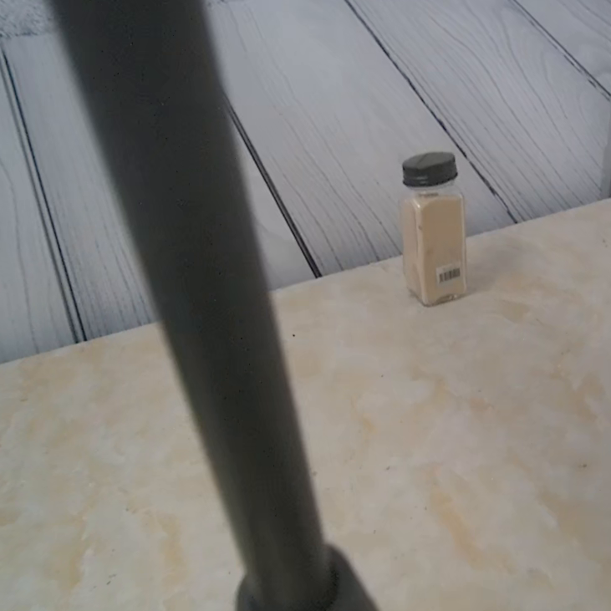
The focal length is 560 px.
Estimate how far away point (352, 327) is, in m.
0.449
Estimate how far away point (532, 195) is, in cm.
61.1
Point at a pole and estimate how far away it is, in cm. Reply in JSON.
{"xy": [195, 258], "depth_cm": 4.8}
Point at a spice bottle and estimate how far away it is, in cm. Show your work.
Location: (431, 233)
Opposite edges: (401, 229), (465, 227)
Apparent size = √((465 − 401)² + (229 − 227)²) = 64 px
True size ≈ 5.0 cm
Distance = focal length × true size ÷ apparent size = 560 × 5.0 ÷ 64 = 43.8 cm
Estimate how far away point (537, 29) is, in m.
0.538
